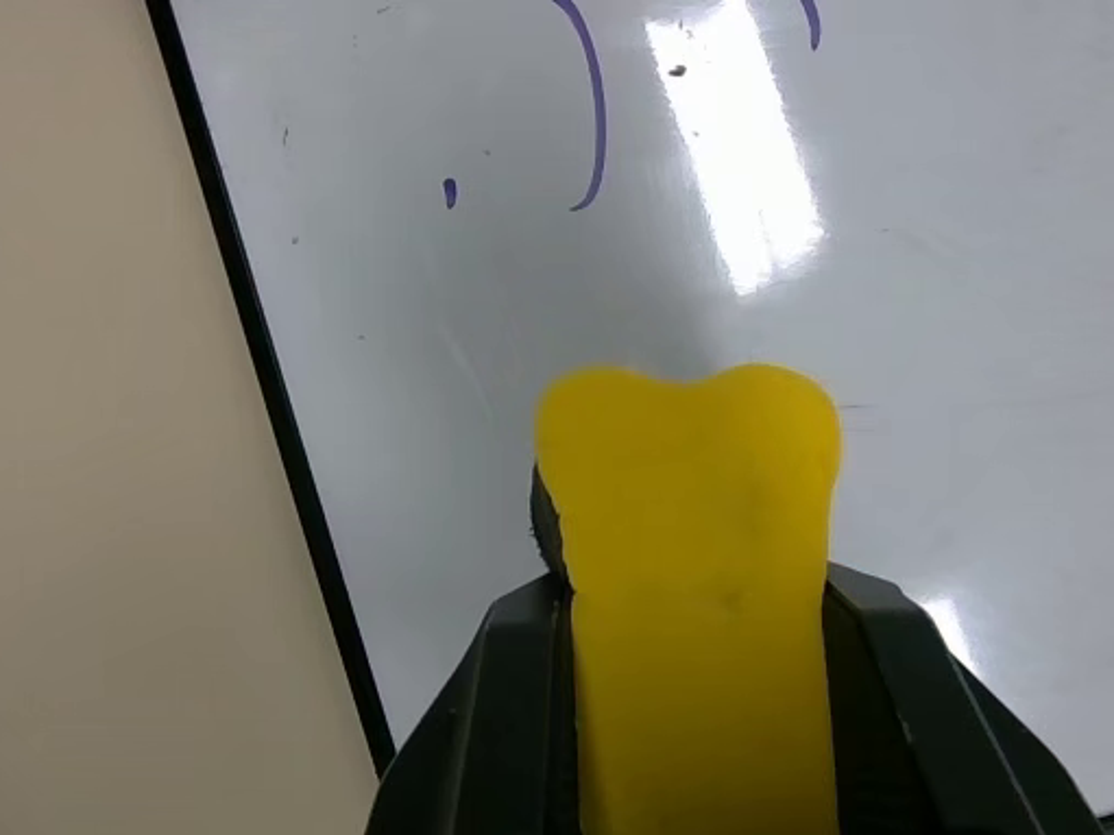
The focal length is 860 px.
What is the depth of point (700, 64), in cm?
15.6
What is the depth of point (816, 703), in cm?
7.9
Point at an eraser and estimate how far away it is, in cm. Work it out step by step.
Position in the image: (705, 657)
Endpoints: (579, 709), (828, 697)
Size in the image = √((828 − 579)² + (709 − 697)²) = 249 px
Actual size ≈ 2.3 cm
Distance = focal length × actual size ÷ size in the image = 860 × 2.3 ÷ 249 = 7.9 cm
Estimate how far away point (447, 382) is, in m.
0.169
